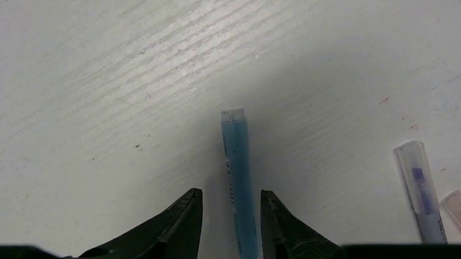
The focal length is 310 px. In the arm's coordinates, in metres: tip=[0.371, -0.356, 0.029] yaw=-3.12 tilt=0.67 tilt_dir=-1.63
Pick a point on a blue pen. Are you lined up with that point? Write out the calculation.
Blue pen: pixel (234, 123)
Where the gripper would land if lowered vertically: (230, 187)
Gap right in the picture ~ 0.002 m
Gap up in the picture ~ 0.034 m
Picture right, in the arm's axes = (cos(yaw), sin(yaw)) = (cos(-3.12), sin(-3.12)) = (-1.000, -0.022)
Picture up, in the arm's axes = (-sin(yaw), cos(yaw)) = (0.022, -1.000)
Move = gap right * picture right + gap up * picture up = 0.002 * (-1.000, -0.022) + 0.034 * (0.022, -1.000) = (-0.001, -0.034) m
Target = tip + move = (0.371, -0.356) + (-0.001, -0.034) = (0.370, -0.390) m
Length of the move = sqrt((-0.001)**2 + (-0.034)**2) = 0.034 m
Lined up (within 0.02 m)? 0.034 >= 0.02, so no
